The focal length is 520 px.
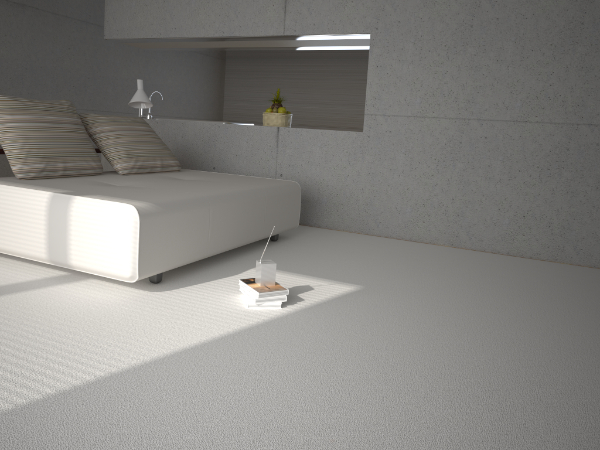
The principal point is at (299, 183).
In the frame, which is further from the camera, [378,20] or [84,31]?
[84,31]

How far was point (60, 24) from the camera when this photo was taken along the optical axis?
22.6 ft

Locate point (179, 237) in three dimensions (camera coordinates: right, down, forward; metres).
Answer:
(-0.74, 0.33, 3.17)

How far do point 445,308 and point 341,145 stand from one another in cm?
249

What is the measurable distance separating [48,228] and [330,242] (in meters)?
2.40

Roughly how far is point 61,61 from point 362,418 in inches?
262

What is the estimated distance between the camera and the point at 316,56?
9.65m

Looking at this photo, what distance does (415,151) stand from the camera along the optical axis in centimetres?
491

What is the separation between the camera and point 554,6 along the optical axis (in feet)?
14.3

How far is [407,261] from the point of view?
414cm

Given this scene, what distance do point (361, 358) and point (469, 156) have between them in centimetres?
291

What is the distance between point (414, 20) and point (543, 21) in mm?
1099

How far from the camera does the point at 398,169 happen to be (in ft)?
16.4

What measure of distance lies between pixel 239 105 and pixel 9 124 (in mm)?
6893

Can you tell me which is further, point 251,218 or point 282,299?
point 251,218

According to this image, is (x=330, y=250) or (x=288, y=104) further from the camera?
(x=288, y=104)

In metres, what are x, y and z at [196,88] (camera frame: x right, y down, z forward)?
(-1.94, -1.77, 9.70)

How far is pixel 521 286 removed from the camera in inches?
143

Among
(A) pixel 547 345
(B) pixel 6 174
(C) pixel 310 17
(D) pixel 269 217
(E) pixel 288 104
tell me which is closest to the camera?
(A) pixel 547 345

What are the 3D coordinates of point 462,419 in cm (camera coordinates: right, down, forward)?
(58, 84, 184)

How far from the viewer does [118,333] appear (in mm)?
2396

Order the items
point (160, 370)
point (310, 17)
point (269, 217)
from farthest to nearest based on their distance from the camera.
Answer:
point (310, 17), point (269, 217), point (160, 370)

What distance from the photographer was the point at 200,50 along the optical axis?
269 inches
